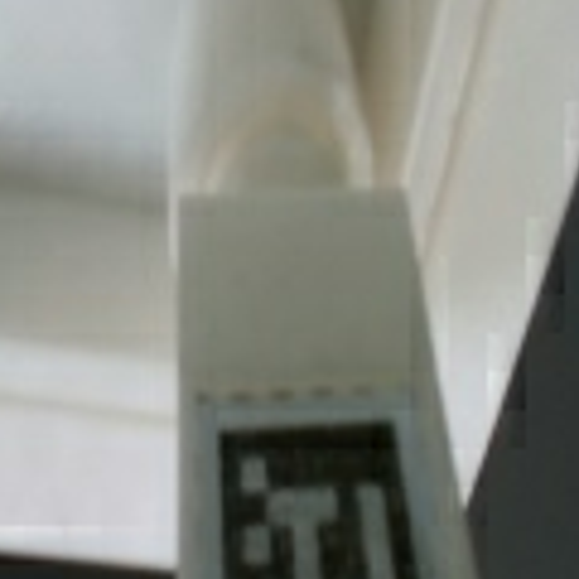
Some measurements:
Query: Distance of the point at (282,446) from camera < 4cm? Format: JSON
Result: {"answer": false}
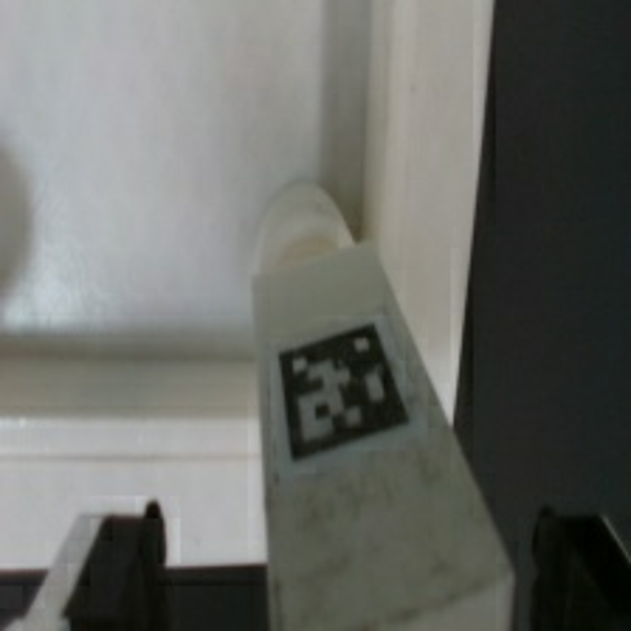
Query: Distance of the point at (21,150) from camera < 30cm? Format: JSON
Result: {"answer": true}
